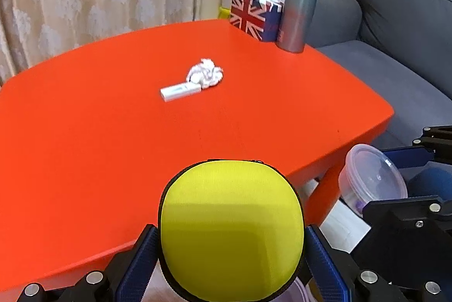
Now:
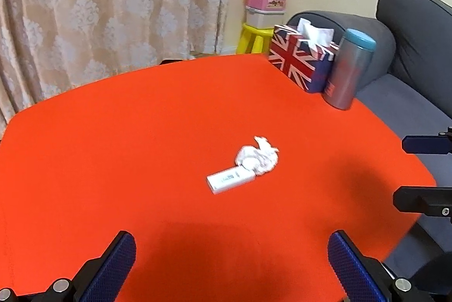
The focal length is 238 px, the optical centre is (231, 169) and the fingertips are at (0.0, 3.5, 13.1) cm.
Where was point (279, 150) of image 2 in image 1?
[224, 70]
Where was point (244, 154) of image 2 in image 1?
[192, 71]
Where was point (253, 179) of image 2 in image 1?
[199, 91]
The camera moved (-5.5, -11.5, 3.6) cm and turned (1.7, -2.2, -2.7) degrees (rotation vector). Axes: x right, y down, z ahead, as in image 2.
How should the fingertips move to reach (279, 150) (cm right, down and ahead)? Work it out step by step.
In image 1: (224, 70)
Lens distortion: small
Without the rotation = (224, 70) rotated by (-1.7, 2.2, 2.7) degrees = (238, 78)
Disparity in y = 78 - 150 = -72 px
Pixels from centre = 78 - 169 = -91 px
Depth = (focal length * move down - pixels from centre * move ahead) / disparity = (238 * (-11.5) - (-91) * 3.6) / (-72) = (-2737 - (-327.6)) / (-72) = -2409.4 / (-72) = 33.5 cm
Right of the camera = (x - centre x) * depth / focal length = (279 - 231) * 33.5 / 238 = 6.8 cm
Down from the camera = (y - centre y) * depth / focal length = (150 - 169) * 33.5 / 238 = -2.7 cm
Offset = (right, down, depth) - fingertips = (6.8, -2.7, 33.5) - (0.0, 3.5, 13.1) = (6.8, -6.2, 20.4) cm
Is that point where the fingertips would close? no
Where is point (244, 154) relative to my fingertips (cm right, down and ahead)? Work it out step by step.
In image 1: (192, 71)
Lens distortion: too large to triangulate
Depth ~ 29.0 cm
Right of the camera = (x - centre x) * depth / focal length = (244 - 231) * 29.0 / 238 = 1.6 cm
Down from the camera = (y - centre y) * depth / focal length = (154 - 169) * 29.0 / 238 = -1.8 cm
Offset = (right, down, depth) - fingertips = (1.6, -1.8, 29.0) - (0.0, 3.5, 13.1) = (1.6, -5.3, 15.9) cm
Is that point where the fingertips would close? no
